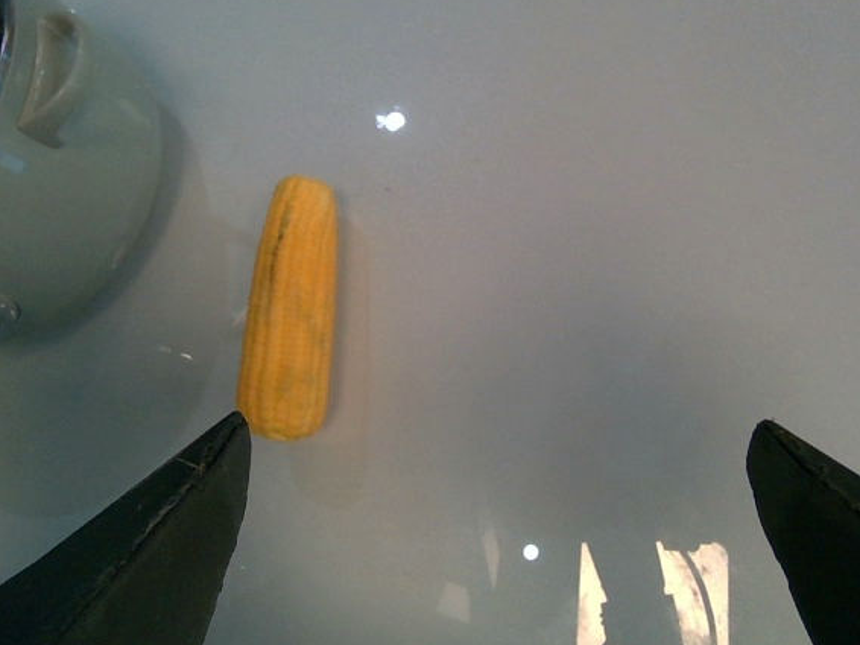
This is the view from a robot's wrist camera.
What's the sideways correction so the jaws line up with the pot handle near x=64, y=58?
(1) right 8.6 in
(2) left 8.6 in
2
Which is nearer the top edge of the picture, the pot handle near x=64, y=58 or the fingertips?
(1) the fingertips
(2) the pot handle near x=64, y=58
2
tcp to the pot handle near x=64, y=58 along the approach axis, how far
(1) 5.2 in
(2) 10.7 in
2
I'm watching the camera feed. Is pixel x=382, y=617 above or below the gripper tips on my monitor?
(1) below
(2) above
1
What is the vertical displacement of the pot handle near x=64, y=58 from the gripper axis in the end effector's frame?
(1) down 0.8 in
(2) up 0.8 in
2
